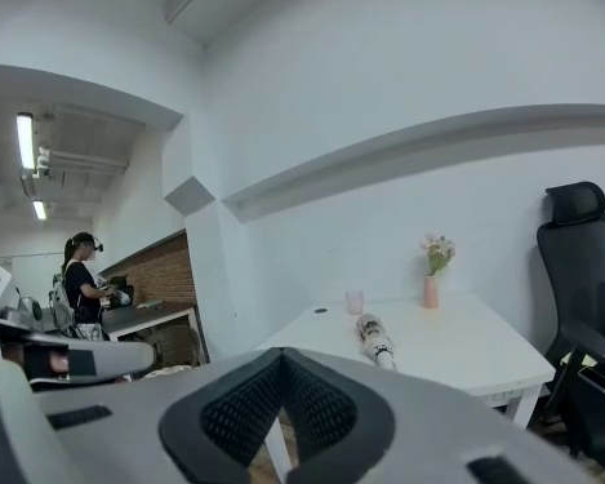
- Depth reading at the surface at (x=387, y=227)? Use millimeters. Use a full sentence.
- Seen from the camera, the surface at (x=387, y=227) lies at a depth of 891 millimetres.
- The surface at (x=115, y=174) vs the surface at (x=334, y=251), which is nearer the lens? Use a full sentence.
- Comparing the surface at (x=115, y=174) and the surface at (x=334, y=251), the smaller distance from the camera belongs to the surface at (x=334, y=251).
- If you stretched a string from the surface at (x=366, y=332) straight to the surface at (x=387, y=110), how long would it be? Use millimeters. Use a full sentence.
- The 3D distance between the surface at (x=366, y=332) and the surface at (x=387, y=110) comes to 854 millimetres.
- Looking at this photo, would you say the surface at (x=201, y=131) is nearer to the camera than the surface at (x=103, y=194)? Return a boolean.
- true
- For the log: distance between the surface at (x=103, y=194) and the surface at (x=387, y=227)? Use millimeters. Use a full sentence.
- Measured point to point, the surface at (x=103, y=194) and the surface at (x=387, y=227) are 5381 millimetres apart.
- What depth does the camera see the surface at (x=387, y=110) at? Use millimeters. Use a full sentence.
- Looking through the camera, the surface at (x=387, y=110) is about 718 millimetres away.
